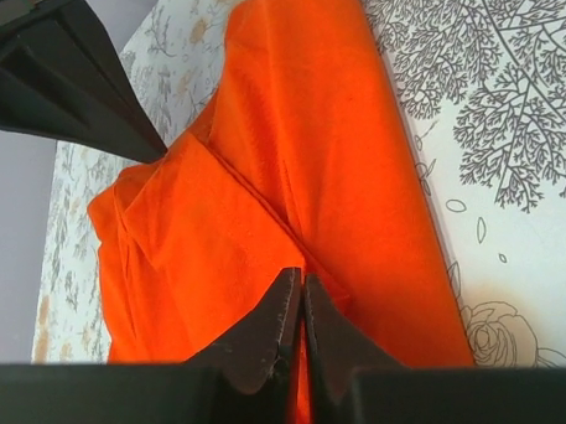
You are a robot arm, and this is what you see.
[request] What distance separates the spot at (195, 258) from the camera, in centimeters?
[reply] approximately 21.9 centimeters
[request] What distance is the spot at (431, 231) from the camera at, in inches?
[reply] approximately 6.0 inches
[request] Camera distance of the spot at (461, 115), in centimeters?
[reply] approximately 15.8 centimeters
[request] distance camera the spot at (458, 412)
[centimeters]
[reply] approximately 3.1 centimeters
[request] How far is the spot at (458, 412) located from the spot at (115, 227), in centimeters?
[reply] approximately 32.0 centimeters
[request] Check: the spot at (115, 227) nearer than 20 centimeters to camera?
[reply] no
